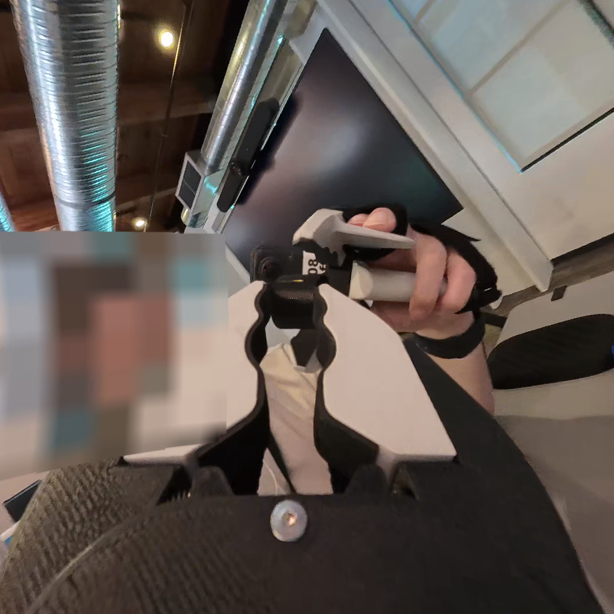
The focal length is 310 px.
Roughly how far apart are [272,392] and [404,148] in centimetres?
127.5

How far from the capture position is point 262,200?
2.020 meters

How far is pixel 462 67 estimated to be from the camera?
232.9 centimetres

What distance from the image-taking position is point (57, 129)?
1865mm

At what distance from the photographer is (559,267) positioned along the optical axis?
7.986 feet

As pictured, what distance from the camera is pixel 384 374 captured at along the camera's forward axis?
84 mm

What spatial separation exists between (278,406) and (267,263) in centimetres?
27.8

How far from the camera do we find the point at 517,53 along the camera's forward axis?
2.127 meters

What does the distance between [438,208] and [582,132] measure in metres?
1.563

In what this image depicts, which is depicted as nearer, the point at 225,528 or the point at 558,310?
the point at 225,528

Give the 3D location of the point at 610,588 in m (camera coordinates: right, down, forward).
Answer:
(0.217, 0.202, 0.239)

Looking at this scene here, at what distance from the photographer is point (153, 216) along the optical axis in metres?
4.480

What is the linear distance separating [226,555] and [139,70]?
3633 millimetres

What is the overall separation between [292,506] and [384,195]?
161.0 cm

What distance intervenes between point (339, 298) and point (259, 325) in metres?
0.032

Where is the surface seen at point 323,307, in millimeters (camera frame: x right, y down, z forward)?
(6, 0, 116)

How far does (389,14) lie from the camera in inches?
92.81

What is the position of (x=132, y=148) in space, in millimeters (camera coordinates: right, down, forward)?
(-1895, -1728, 3280)

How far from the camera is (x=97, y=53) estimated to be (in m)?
1.604

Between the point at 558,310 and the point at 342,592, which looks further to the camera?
the point at 558,310
